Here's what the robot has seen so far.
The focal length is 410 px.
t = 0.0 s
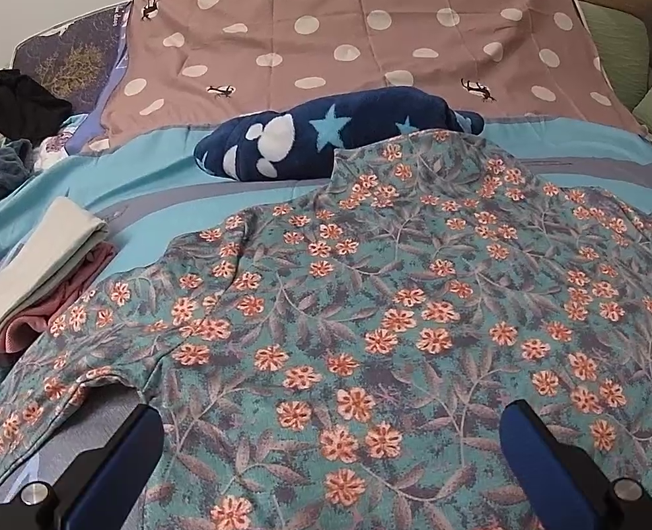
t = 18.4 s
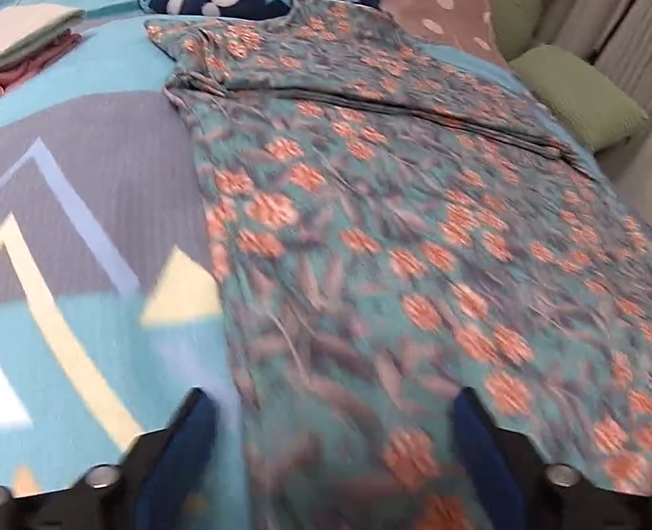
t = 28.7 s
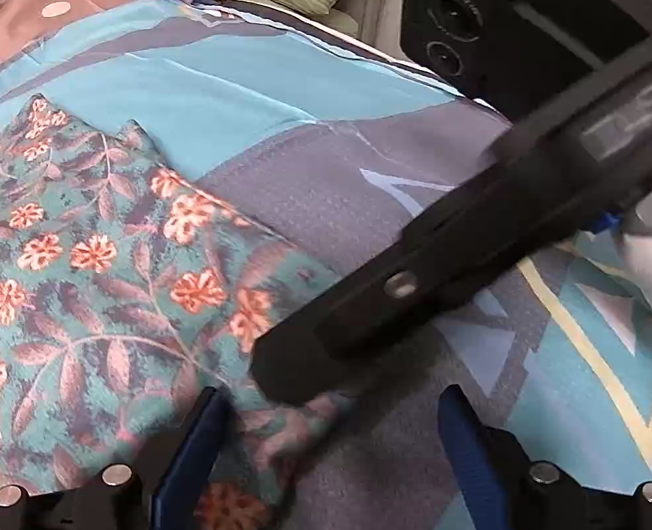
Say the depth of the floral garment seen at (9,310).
0.115 m.
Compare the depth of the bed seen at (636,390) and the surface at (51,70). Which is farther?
The surface at (51,70).
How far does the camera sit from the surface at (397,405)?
0.121 m.
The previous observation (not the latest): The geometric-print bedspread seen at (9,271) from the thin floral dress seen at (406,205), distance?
0.188 m.
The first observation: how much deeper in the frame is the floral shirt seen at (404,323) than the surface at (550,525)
0.173 m.
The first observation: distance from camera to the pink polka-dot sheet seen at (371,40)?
0.970 m.
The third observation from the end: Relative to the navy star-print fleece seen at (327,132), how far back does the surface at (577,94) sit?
0.436 m.
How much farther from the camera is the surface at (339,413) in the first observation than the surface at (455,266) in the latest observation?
0.120 m.
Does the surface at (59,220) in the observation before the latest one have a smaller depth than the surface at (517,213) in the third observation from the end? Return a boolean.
True
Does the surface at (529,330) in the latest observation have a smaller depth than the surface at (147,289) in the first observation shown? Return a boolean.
True
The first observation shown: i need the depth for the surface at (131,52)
1.006 m.
